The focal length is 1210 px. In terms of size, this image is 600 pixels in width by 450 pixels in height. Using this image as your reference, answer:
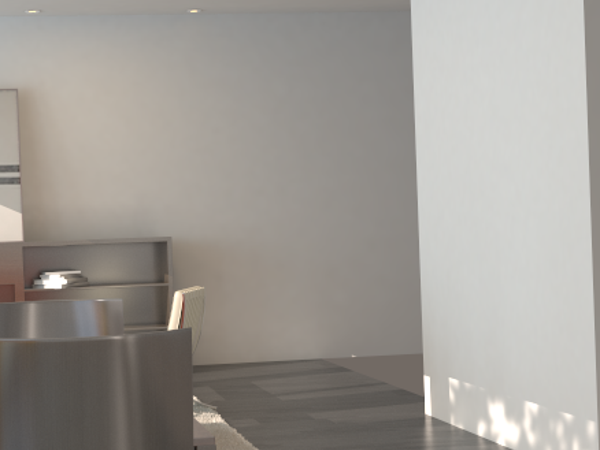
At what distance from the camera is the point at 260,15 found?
11.0 metres

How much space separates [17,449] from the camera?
2.44m

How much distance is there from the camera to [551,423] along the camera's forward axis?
593 cm

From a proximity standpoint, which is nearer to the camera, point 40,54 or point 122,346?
point 122,346

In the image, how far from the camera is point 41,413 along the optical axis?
2421 millimetres

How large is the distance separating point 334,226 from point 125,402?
873cm

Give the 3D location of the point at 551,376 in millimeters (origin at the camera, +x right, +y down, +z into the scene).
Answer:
(1185, 724, 5913)

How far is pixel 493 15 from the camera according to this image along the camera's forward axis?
6437mm

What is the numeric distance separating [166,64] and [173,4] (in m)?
0.64

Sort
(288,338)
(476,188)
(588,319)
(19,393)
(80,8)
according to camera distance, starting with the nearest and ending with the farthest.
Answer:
(19,393) < (588,319) < (476,188) < (80,8) < (288,338)

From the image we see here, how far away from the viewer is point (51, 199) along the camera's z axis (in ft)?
34.6

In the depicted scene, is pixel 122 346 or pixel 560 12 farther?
pixel 560 12

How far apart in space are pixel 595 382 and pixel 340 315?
574cm

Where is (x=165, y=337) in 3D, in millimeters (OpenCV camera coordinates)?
(-280, 233, 2507)

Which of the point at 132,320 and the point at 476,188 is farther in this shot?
the point at 132,320

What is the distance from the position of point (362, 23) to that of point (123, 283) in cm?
325

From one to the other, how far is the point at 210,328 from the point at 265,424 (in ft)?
11.7

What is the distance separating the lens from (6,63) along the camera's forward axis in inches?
412

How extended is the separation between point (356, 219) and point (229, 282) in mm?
1310

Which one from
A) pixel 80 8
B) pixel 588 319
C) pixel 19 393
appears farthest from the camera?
pixel 80 8

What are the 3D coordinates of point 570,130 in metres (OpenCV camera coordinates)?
(1.21, -0.42, 5.65)

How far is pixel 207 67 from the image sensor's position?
10.9 metres

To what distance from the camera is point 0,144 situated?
33.6ft
